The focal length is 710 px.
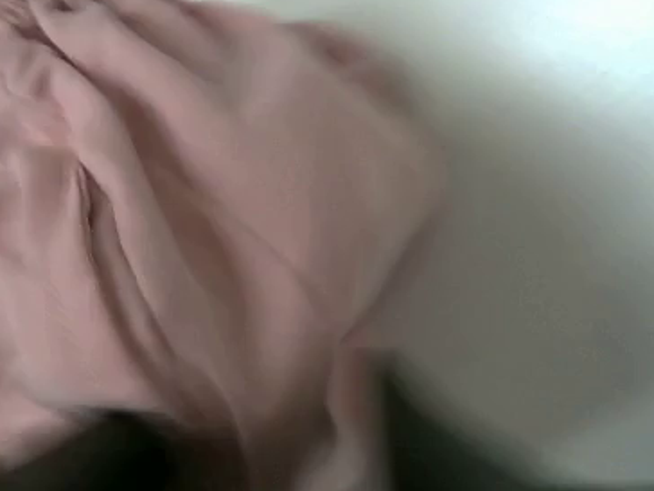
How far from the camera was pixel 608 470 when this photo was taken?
0.809 ft

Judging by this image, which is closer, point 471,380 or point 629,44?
point 629,44

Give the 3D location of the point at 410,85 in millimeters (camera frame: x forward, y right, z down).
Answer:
(280, 32, -62)

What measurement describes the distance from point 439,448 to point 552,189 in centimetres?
17.6

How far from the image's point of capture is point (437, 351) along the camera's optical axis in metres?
0.283

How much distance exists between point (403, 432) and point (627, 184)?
0.557 ft

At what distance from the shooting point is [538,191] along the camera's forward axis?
0.830 ft

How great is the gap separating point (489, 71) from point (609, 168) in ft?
0.184

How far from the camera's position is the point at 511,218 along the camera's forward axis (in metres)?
0.260

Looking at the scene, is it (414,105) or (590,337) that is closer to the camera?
(590,337)

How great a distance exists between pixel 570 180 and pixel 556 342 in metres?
0.058

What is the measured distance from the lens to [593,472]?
249 millimetres

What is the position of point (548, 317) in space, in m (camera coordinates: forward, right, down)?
(0.255, 0.080, 0.026)

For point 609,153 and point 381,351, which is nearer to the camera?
point 609,153

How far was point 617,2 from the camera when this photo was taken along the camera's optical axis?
9.16 inches

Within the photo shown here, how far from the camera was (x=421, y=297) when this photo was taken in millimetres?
285

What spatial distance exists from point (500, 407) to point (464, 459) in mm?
189

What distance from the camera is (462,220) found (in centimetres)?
27.2

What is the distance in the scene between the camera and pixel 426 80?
0.275 m

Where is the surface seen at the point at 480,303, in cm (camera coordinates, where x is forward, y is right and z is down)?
(27.0, 5.9, 2.2)
